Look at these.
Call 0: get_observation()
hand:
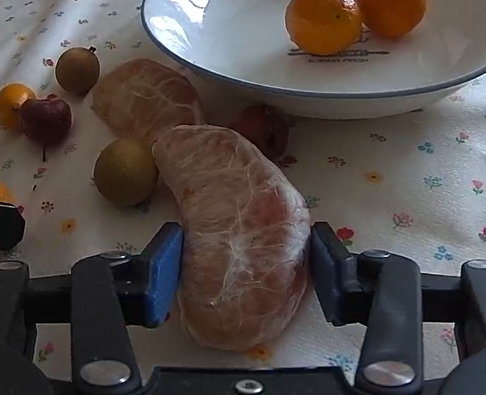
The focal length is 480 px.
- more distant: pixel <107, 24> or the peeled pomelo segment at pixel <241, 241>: Pixel <107, 24>
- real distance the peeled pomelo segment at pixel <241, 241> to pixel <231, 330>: 2.5 cm
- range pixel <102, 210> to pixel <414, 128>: 14.3 cm
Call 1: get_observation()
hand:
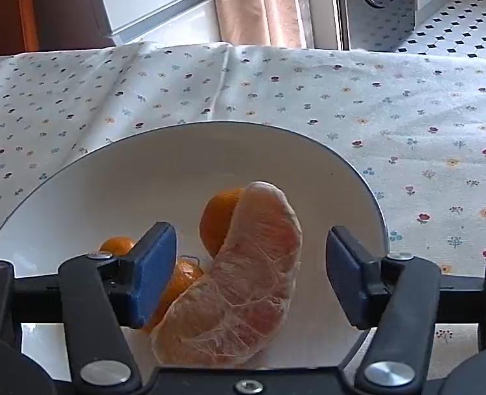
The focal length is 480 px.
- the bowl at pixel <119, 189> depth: 29.4 cm
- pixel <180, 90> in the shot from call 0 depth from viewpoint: 21.2 cm
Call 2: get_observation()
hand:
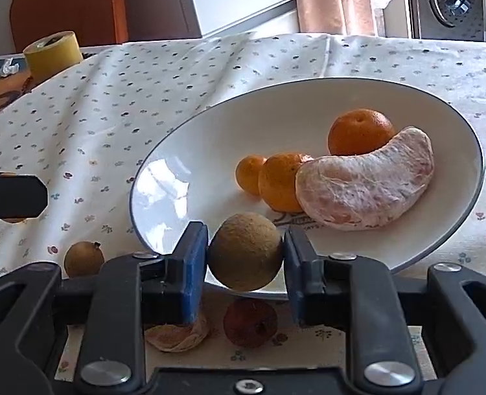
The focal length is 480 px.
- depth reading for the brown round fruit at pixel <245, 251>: 13.1 cm
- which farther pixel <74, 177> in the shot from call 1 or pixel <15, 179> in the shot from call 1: Pixel <15, 179> in the shot from call 1
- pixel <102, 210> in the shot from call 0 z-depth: 19.1 cm
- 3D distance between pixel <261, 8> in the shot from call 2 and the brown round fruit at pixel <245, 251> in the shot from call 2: 117.8 cm
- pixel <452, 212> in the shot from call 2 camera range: 22.6 cm
